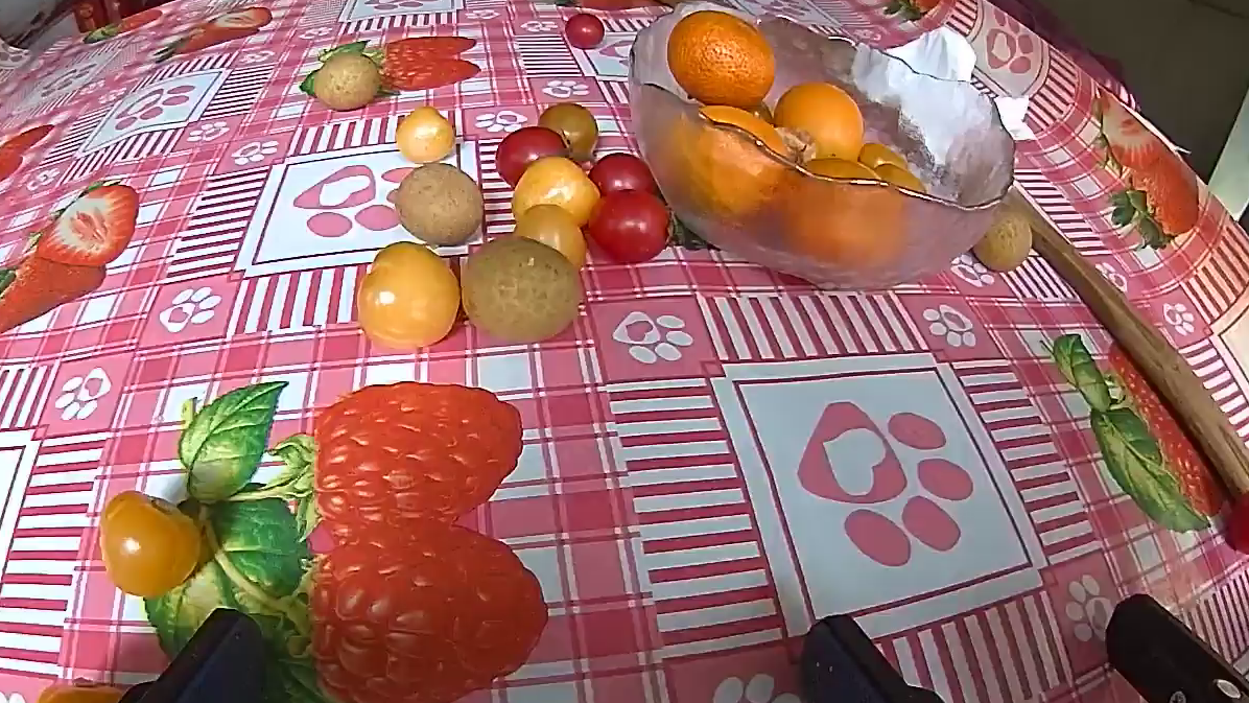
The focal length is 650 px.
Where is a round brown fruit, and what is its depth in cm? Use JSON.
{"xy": [520, 290], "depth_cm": 14.0}
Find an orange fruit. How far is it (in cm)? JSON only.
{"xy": [717, 54], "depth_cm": 16.6}
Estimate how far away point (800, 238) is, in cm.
14.6
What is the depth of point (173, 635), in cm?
11.2
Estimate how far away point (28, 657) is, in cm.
10.5
